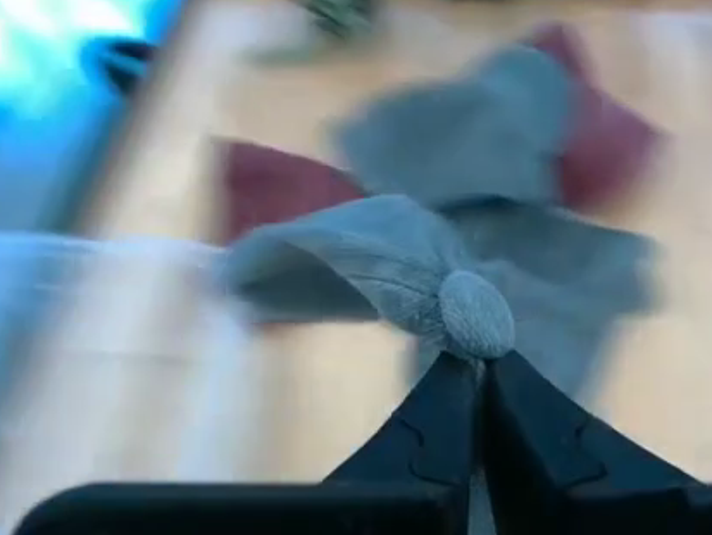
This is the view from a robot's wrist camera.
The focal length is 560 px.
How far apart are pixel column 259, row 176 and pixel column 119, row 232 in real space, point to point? 15.6 cm
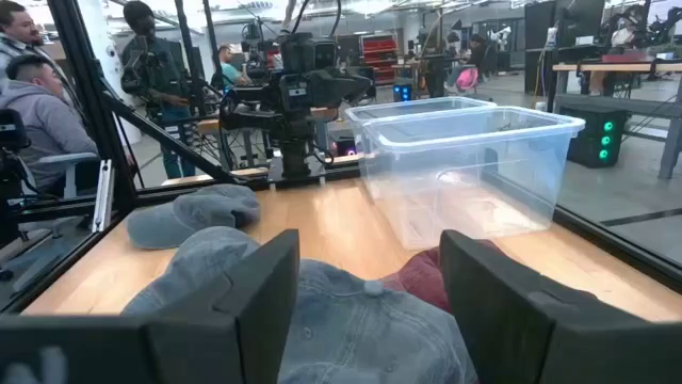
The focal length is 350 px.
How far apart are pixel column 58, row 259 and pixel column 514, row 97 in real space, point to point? 439.8 cm
